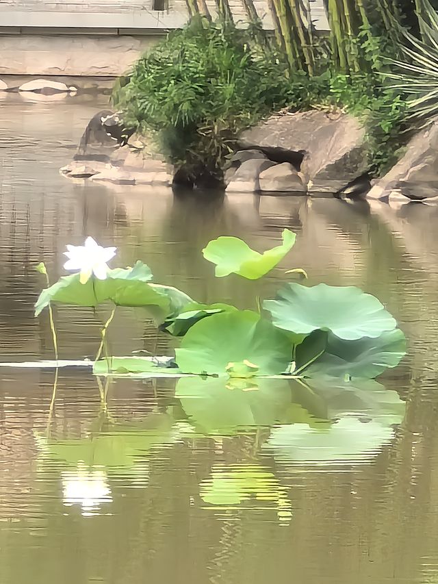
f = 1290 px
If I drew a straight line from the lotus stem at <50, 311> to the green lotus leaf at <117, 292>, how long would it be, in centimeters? I'd say 33.3 cm.
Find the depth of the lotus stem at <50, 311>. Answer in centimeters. The depth is 458.5 cm.
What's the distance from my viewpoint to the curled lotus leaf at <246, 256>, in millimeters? Approximately 4471 mm.
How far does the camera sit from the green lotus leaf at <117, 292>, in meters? Depth: 4.377 m.
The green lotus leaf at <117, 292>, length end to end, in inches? 19.8 in end to end.
